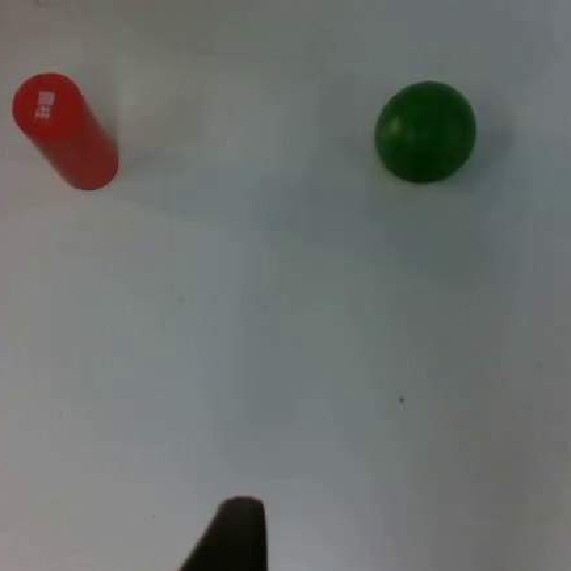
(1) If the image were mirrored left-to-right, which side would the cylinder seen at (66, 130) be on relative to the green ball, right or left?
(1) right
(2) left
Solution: 1
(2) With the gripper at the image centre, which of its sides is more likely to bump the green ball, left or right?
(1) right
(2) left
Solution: 1
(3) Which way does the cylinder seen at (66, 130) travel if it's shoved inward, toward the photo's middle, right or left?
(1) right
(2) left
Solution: 1
